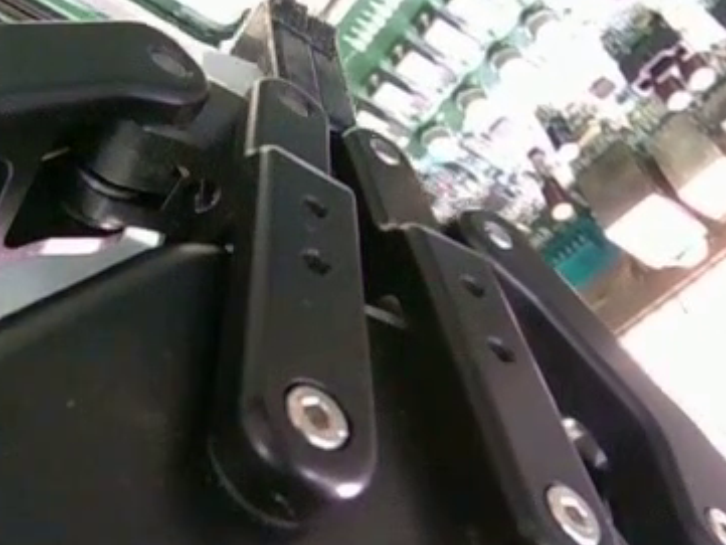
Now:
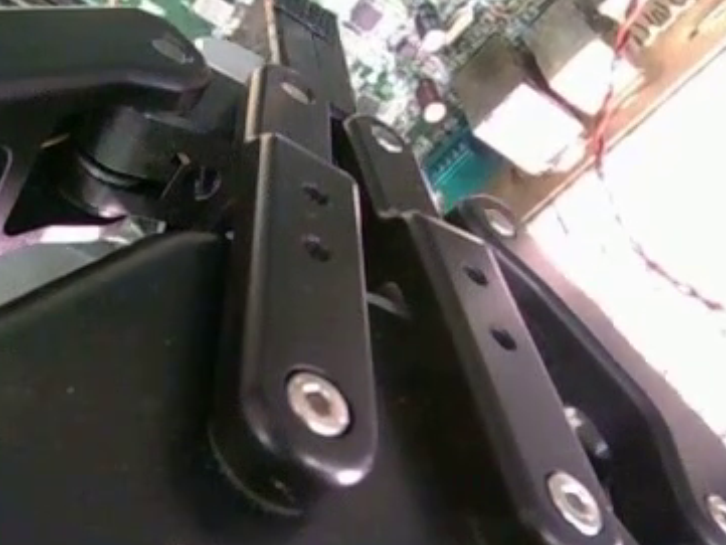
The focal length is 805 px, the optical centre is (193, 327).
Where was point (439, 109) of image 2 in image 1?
[567, 209]
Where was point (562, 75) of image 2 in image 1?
[683, 178]
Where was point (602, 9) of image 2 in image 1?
[723, 124]
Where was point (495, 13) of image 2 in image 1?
[620, 123]
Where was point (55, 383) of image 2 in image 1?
on the gripper
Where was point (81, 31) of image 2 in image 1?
on the gripper
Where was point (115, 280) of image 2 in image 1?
on the gripper
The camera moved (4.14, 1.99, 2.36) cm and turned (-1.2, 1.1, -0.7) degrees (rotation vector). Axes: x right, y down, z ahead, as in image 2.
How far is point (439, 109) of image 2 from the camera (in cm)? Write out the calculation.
Match in image 1: (567, 209)
Lens distortion: small
With the camera's turn undone = (567, 209) rotated by (1.2, -1.1, 0.7) degrees = (551, 197)
Parallax in x = 551 - 439 = 112 px
Pixels from centre = 551 - 193 = 358 px
Depth = (focal length × move right - pixels from centre × move ahead) / parallax = (805 × 4.14 - 358 × 2.36) / 112 = (3332.7 - 844.88) / 112 = 2487.82 / 112 = 22.2 cm
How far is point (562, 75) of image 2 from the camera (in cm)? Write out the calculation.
Match in image 1: (683, 178)
Lens distortion: too large to triangulate
Estimated depth ≈ 19.2 cm
